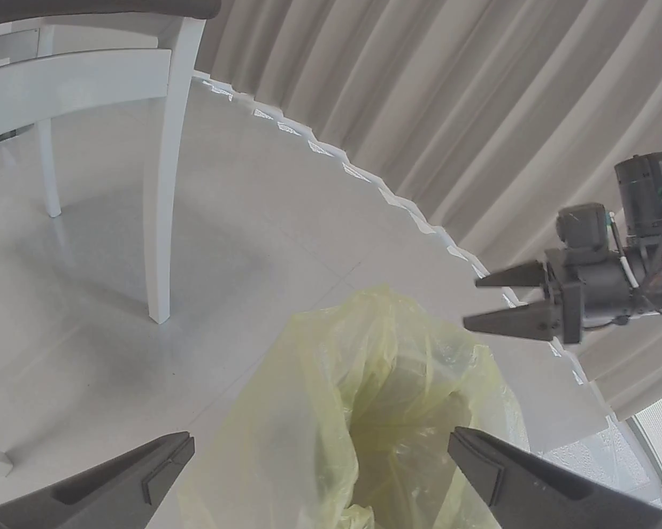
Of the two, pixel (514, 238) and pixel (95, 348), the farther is pixel (514, 238).
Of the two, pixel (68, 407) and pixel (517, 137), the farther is pixel (517, 137).
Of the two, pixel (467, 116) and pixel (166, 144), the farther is pixel (467, 116).
